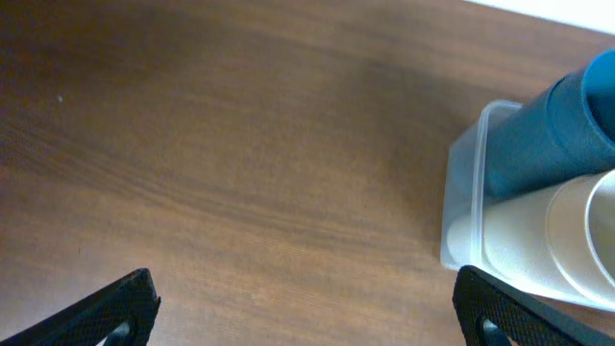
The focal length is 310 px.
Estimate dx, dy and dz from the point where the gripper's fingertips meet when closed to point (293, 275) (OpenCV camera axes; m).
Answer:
(-0.016, 0.085, 0.269)

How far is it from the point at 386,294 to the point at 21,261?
0.421 m

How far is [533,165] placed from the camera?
0.875ft

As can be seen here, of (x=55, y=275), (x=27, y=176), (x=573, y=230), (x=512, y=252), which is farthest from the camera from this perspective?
(x=27, y=176)

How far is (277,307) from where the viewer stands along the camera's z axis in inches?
13.95

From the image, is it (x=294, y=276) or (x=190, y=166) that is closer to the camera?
(x=294, y=276)

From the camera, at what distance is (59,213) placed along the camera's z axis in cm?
36.8

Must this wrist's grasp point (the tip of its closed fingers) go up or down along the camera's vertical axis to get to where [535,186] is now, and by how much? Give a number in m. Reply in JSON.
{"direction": "up", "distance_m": 0.022}

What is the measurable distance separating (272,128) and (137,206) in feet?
0.624

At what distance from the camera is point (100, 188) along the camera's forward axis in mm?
378

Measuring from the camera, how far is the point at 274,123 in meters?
0.411

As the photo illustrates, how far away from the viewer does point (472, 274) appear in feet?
0.284

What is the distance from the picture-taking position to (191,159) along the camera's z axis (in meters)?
0.393

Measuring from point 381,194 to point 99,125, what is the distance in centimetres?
37.1

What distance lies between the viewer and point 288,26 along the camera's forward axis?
45.0 centimetres

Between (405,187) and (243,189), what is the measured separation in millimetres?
204

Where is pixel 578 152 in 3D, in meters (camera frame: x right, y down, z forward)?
(0.197, -0.016, 0.225)

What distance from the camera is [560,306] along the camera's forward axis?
14.57 inches

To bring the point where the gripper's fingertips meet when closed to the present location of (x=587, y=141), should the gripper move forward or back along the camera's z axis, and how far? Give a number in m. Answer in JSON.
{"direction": "forward", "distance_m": 0.120}

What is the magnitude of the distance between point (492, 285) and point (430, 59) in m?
0.438

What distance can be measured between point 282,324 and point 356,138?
9.54 inches

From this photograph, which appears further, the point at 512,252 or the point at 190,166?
the point at 190,166

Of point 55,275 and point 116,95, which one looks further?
point 116,95

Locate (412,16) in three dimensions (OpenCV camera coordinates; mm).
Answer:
(157, -235, 465)

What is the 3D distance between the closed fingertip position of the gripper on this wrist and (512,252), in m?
0.240

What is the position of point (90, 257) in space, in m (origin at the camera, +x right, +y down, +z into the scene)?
(-0.251, 0.096, 0.358)

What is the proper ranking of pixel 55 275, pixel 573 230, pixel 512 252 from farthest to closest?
1. pixel 55 275
2. pixel 512 252
3. pixel 573 230
